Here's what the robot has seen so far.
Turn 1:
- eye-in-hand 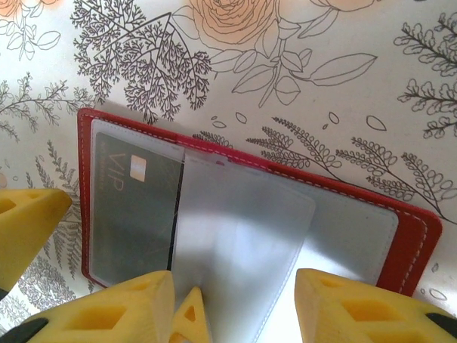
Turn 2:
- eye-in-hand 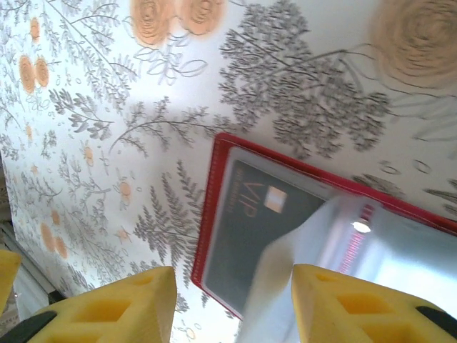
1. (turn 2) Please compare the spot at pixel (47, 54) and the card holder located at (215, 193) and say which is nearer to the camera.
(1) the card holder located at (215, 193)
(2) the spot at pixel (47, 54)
(1)
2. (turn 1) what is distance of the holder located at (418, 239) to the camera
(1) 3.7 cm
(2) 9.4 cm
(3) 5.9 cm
(2)
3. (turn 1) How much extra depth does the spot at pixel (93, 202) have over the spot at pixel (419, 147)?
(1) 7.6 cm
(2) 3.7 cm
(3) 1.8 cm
(1)
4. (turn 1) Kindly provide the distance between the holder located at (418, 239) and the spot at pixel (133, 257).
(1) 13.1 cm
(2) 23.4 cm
(1)
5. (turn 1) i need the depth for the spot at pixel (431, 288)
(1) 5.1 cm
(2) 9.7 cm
(2)
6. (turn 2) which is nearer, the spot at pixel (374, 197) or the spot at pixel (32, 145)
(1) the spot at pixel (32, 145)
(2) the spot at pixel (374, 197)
(2)
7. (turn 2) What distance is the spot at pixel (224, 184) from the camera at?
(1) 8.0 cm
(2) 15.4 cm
(2)
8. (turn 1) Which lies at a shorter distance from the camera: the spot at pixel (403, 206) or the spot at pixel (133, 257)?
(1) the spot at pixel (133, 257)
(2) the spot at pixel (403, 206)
(2)
